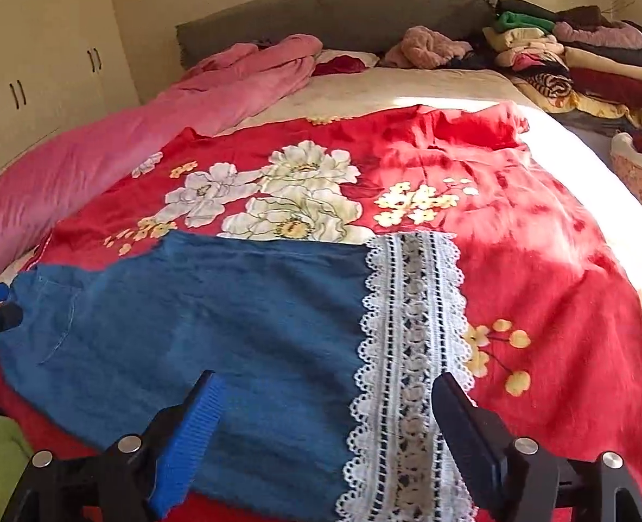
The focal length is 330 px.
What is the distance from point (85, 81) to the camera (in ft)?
6.313

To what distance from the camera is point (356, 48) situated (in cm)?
173.2

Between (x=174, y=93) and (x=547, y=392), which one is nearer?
(x=547, y=392)

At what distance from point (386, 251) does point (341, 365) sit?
95 mm

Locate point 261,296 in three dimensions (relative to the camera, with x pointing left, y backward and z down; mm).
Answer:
(46, -258, 28)

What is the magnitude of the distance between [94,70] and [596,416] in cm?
325.6

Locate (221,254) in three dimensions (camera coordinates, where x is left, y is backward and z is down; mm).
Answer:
(97, -314, -7)

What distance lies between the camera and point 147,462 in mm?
63

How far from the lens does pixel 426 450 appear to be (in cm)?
14.1

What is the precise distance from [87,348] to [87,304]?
6.2cm

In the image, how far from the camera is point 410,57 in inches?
56.60

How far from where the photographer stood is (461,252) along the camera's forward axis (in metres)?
0.261

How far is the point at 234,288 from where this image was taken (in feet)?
0.891

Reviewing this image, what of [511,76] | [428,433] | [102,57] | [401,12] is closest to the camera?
[428,433]

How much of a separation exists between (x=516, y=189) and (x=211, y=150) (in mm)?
566

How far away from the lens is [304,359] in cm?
20.8

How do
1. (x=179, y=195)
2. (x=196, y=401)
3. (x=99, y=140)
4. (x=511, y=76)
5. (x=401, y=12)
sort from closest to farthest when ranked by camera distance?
(x=196, y=401), (x=179, y=195), (x=99, y=140), (x=511, y=76), (x=401, y=12)

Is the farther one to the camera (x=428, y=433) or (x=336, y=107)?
(x=336, y=107)

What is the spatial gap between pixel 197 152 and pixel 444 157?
19.99 inches

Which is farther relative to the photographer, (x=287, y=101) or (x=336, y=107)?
(x=287, y=101)

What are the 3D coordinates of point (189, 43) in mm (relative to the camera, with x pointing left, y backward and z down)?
(965, -1951, -1629)

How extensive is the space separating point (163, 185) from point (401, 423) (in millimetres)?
501

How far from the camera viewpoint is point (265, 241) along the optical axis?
0.323m
